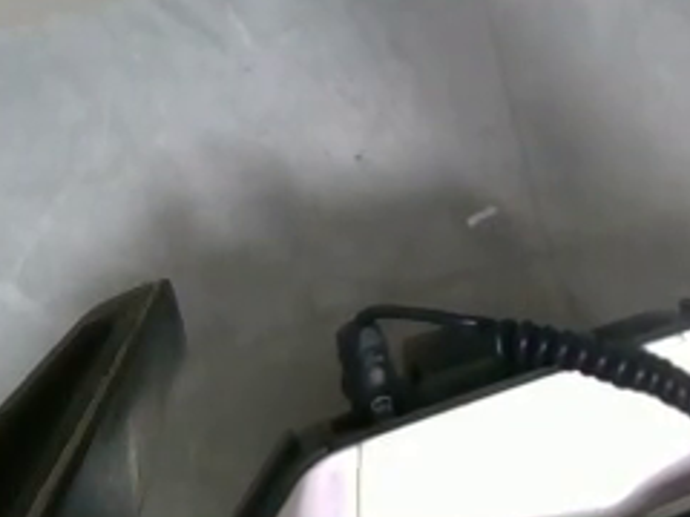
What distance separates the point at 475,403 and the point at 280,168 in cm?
26.3

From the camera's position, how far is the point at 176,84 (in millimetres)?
629

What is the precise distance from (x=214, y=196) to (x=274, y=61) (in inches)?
3.80

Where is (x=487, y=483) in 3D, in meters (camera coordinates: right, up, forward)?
(0.067, -0.108, 0.434)

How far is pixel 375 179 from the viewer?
0.65 meters

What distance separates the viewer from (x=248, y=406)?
0.65 meters

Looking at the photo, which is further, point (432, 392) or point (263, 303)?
point (263, 303)

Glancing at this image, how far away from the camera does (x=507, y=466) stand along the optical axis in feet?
1.43

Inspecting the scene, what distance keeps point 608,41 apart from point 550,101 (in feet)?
0.20

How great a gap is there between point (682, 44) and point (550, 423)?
0.36 meters

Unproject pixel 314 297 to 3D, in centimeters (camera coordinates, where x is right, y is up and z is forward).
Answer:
(-2.0, -2.8, 64.7)

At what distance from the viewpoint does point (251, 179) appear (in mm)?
638

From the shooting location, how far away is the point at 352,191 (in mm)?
646

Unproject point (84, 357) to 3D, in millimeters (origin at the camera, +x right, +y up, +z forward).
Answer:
(-41, -16, 152)

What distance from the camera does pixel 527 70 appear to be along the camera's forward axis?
65.8cm

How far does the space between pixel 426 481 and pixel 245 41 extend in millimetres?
331

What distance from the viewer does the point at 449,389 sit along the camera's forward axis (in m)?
0.46

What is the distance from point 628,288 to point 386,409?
30.1 centimetres

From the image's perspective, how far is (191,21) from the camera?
0.63 m

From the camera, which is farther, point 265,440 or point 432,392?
point 265,440
